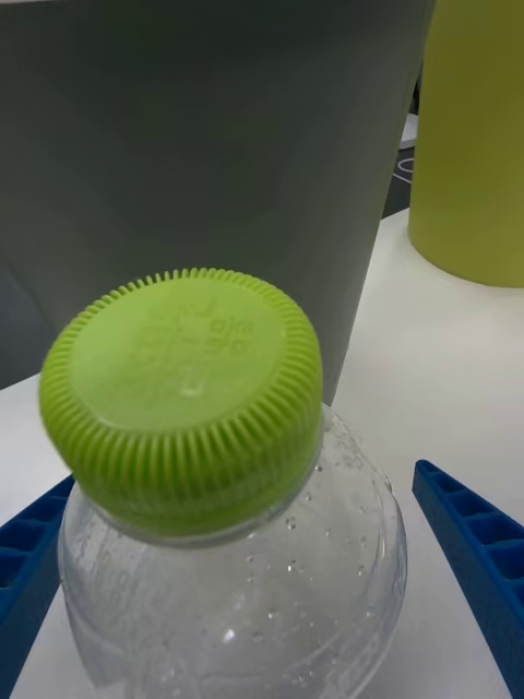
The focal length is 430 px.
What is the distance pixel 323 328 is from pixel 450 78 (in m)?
0.219

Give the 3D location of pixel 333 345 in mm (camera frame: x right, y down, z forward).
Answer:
(38, -3, 222)

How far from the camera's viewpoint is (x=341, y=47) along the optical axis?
102mm

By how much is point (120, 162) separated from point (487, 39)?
26.4cm

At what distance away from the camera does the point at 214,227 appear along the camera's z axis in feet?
0.410

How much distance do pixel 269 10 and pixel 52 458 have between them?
0.271 meters

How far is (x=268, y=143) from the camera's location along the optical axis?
111mm

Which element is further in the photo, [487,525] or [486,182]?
[486,182]

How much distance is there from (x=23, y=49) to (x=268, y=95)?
52mm

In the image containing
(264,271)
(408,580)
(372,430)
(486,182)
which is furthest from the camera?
(486,182)

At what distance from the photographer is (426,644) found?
0.195 meters

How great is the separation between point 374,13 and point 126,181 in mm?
72

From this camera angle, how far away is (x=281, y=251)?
14.3 cm

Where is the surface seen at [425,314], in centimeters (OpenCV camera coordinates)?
(13.4, -3.1, 34.8)

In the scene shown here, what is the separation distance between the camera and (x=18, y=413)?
11.98 inches

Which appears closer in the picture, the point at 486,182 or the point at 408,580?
the point at 408,580

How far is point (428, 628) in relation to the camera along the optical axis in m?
0.199

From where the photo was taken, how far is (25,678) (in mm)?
195

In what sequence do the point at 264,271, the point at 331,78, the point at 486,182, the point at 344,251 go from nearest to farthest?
the point at 331,78 < the point at 264,271 < the point at 344,251 < the point at 486,182

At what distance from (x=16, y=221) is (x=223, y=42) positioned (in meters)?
0.080

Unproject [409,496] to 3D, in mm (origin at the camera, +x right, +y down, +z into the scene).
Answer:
(85, 82, 242)

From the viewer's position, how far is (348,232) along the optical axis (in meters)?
0.160

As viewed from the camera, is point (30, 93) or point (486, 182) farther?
point (486, 182)
